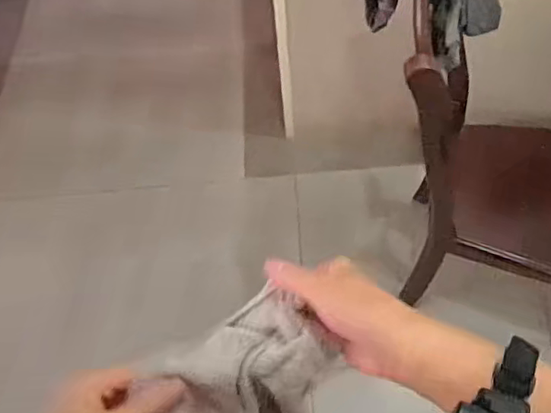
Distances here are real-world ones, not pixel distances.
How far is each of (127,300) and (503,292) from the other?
1137mm

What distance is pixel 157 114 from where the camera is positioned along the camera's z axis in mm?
2028

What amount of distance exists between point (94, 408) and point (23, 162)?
1.672 m

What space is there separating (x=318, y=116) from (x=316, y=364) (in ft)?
4.558

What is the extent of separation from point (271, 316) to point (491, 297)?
150.9cm

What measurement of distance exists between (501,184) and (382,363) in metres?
1.170

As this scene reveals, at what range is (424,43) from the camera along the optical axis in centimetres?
91.4

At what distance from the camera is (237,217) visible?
1.964 meters

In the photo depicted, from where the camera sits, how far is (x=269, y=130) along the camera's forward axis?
194.1 centimetres

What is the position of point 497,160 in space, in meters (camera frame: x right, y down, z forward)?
(0.575, -0.117, 1.480)

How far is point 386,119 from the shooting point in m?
1.771

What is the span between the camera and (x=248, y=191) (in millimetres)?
1956

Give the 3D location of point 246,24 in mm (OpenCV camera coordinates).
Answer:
(-111, -753, 2448)

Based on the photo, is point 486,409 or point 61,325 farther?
point 61,325

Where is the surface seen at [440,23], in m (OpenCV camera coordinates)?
(0.314, -0.349, 1.077)

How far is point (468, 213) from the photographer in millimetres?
1553

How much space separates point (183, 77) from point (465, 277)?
44.45 inches

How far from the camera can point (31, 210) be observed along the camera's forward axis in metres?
1.988

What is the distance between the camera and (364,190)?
1864 millimetres

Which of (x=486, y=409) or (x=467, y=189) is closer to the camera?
(x=486, y=409)

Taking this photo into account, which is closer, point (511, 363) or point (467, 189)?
point (511, 363)
